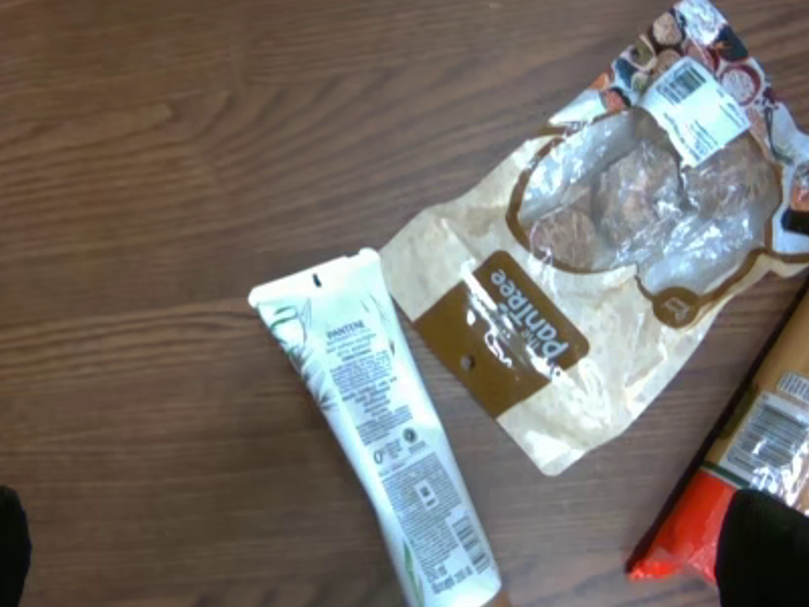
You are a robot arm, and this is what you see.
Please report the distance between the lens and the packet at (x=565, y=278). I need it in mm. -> Approximately 335 mm.
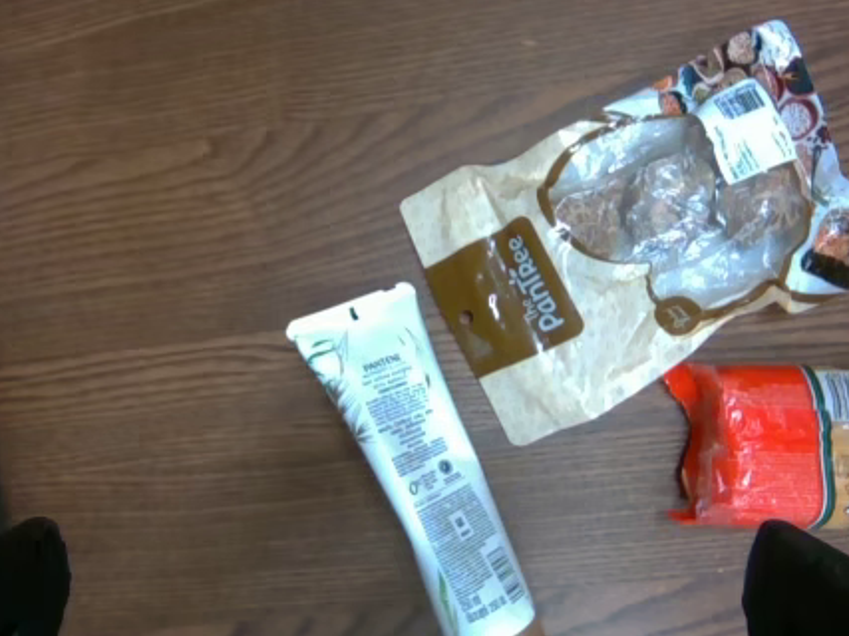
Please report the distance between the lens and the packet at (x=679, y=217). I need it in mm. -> Approximately 344 mm.
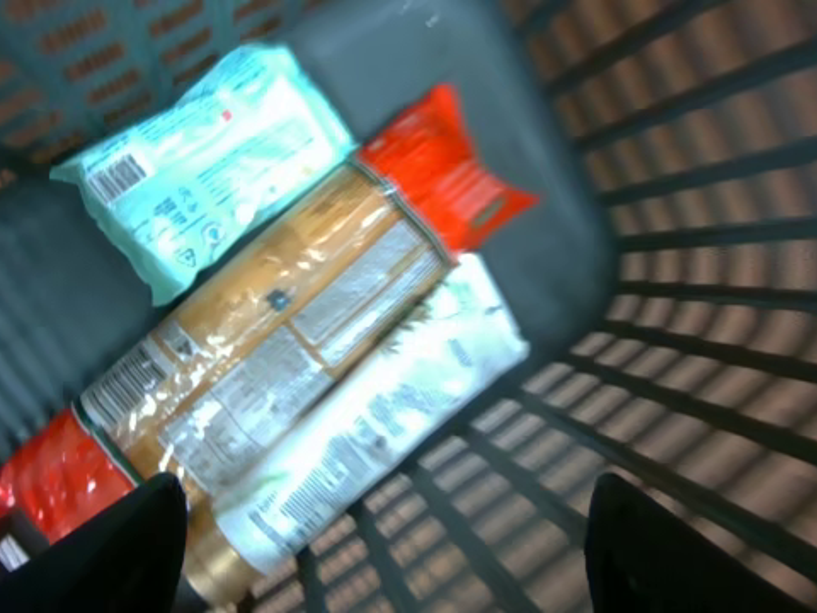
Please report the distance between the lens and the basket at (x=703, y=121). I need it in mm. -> Approximately 250 mm.
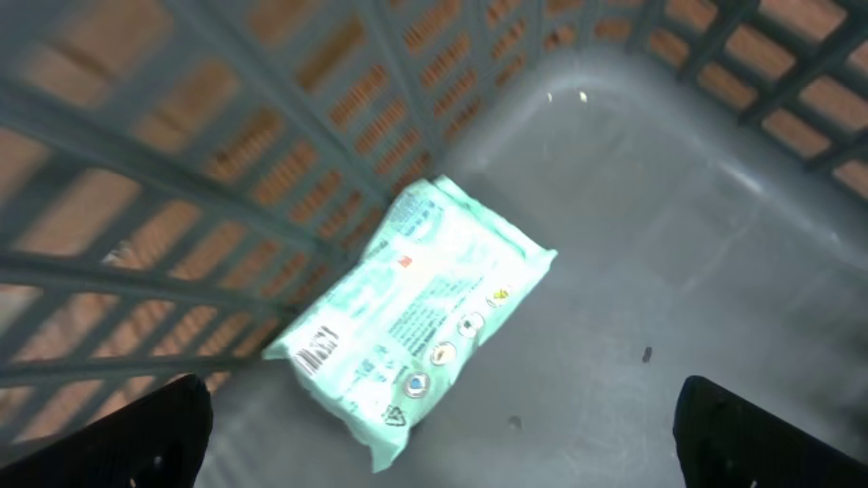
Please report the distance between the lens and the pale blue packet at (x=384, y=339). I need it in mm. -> Approximately 211 mm.
